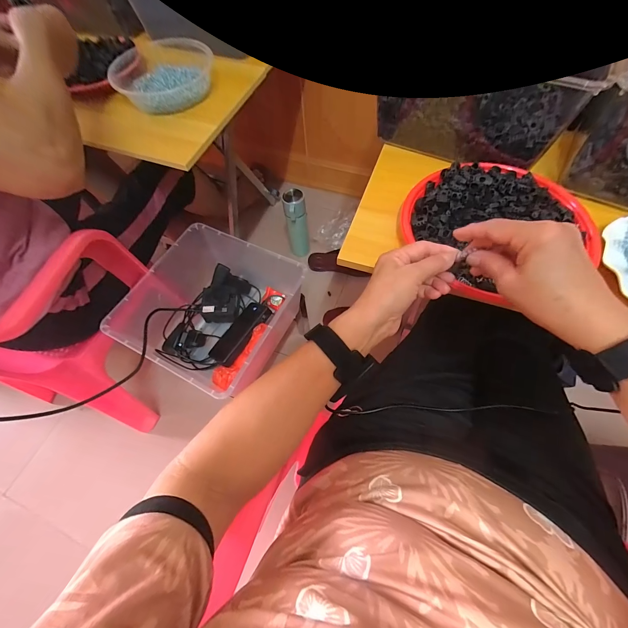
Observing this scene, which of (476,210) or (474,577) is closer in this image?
(474,577)

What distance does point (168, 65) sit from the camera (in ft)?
1.974

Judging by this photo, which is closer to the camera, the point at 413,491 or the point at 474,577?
the point at 474,577

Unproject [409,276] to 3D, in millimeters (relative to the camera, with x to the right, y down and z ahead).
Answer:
(94, -37, 292)

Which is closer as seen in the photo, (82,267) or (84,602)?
(84,602)

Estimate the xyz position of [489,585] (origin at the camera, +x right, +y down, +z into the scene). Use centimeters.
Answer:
(12.1, 18.7, 20.5)

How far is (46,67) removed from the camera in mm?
355

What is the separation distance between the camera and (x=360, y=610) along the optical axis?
0.612 ft

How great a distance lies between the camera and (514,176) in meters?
0.438

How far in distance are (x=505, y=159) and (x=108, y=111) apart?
28.43 inches

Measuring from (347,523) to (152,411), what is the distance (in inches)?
31.09

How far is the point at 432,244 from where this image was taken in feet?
1.065

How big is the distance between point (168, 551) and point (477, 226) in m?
0.360

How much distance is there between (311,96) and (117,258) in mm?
785

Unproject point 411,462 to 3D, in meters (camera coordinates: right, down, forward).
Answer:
(0.098, 0.149, 0.298)

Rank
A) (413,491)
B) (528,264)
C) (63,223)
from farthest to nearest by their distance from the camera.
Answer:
1. (63,223)
2. (413,491)
3. (528,264)

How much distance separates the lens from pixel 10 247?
45.7 centimetres

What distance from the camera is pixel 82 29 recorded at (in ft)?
2.106

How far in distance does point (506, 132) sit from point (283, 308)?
17.66 inches

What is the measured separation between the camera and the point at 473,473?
0.286 m

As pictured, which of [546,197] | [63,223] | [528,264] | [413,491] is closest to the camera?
[528,264]

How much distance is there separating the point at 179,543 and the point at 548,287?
12.79 inches

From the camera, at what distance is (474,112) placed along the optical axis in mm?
508
